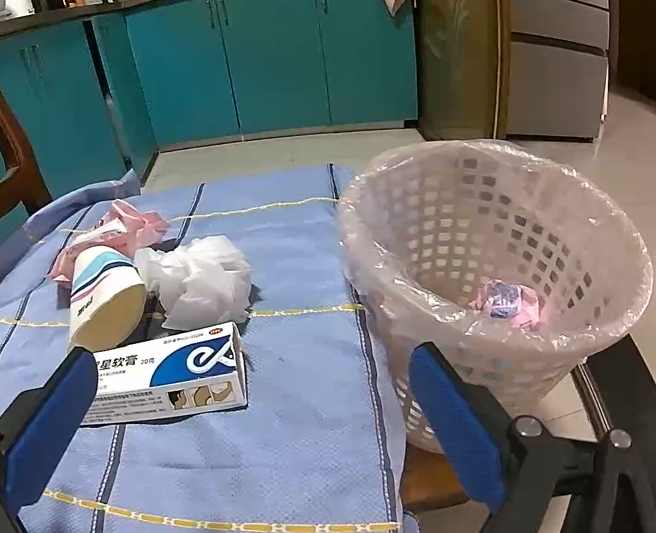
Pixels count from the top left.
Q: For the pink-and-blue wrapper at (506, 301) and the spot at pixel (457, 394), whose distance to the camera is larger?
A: The pink-and-blue wrapper at (506, 301).
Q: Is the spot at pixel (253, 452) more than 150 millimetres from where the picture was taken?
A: Yes.
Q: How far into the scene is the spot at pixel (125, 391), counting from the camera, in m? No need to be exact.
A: 0.20 metres.
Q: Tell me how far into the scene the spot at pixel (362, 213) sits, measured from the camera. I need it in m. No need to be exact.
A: 0.29 metres.
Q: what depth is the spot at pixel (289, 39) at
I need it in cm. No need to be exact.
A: 140 centimetres.
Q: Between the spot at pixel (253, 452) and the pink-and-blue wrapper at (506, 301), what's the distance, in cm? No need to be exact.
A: 33 centimetres.
